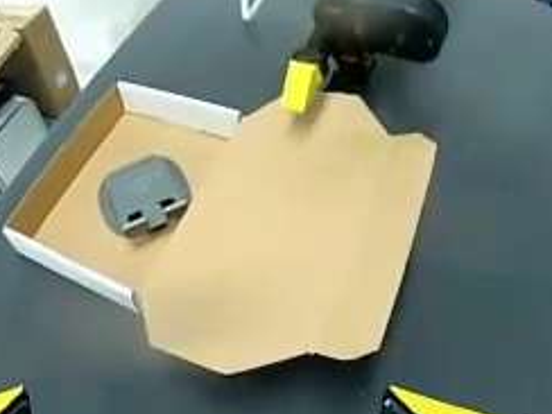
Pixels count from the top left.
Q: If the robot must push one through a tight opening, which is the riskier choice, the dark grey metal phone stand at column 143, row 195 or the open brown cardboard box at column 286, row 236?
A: the open brown cardboard box
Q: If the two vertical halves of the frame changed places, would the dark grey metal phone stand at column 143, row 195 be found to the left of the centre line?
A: no
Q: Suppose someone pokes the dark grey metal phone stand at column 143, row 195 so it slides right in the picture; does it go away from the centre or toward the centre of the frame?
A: toward the centre
